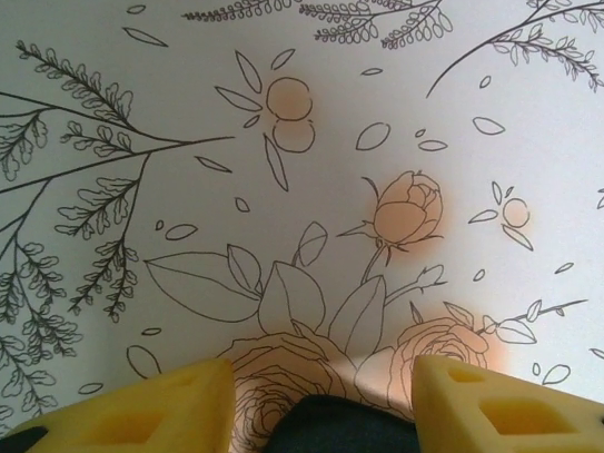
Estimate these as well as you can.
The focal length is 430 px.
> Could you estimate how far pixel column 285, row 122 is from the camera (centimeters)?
9.7
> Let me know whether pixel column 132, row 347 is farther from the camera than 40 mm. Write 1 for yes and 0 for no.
1
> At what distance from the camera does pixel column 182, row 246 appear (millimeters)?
94
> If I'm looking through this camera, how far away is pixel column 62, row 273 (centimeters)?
8.9
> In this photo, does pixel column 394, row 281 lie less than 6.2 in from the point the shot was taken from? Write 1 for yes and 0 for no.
1
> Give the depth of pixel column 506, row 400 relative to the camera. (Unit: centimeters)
7.0
